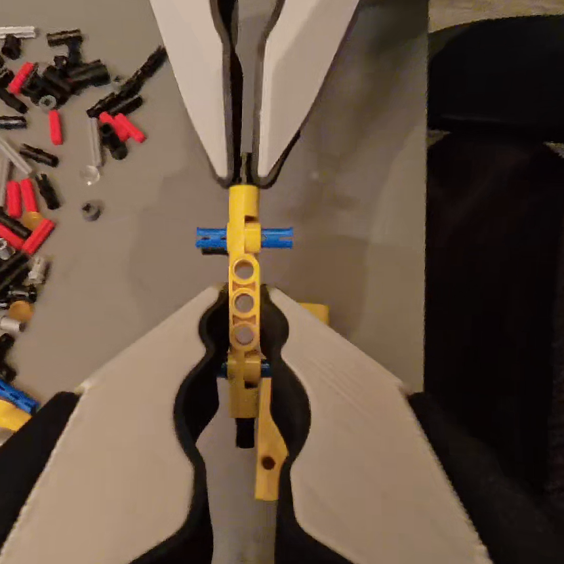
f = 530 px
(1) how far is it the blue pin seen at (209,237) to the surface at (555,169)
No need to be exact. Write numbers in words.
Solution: Two hundred sixty-five millimetres
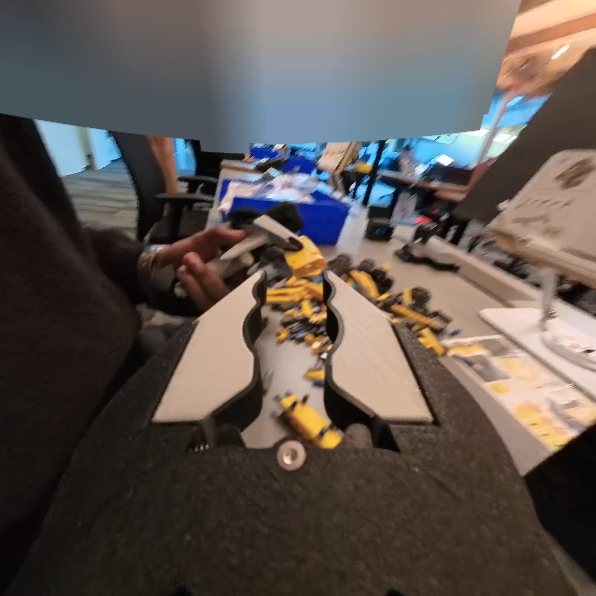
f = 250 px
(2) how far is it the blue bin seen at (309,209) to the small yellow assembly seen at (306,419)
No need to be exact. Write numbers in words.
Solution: Four hundred sixty-seven millimetres
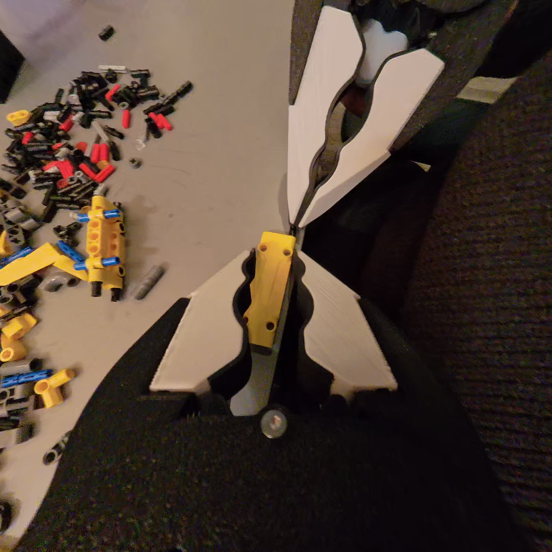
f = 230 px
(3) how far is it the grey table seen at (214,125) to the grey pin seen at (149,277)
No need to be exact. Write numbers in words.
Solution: One hundred thirty-five millimetres
